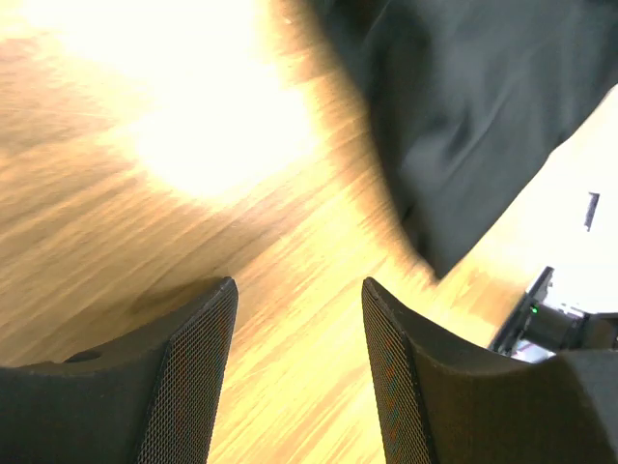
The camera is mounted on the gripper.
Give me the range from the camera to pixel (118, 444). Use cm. 6.5
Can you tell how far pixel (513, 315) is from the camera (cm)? 55.4
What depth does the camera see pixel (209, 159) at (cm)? 12.6
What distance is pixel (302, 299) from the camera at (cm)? 18.7
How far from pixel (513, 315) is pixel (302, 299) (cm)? 48.3
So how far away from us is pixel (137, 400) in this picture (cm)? 6.8
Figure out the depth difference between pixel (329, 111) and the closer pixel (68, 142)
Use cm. 6.1
